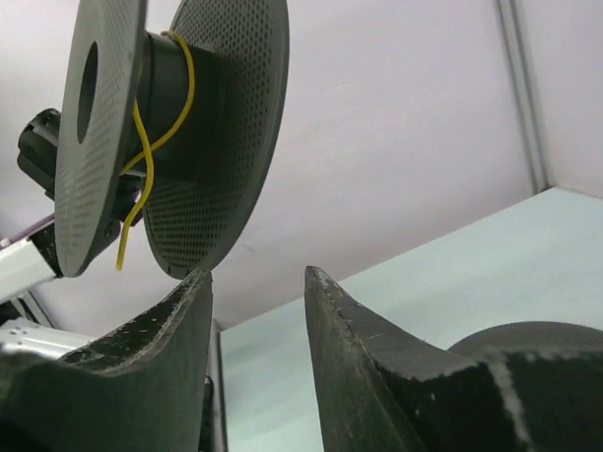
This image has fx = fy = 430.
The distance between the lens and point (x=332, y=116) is 79.5 centimeters.
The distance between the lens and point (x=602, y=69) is 69.2 centimeters.
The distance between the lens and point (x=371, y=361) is 7.0 centimeters.
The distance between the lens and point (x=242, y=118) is 20.3 centimeters.
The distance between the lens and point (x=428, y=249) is 81.8 centimeters.
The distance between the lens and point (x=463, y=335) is 58.1 centimeters.
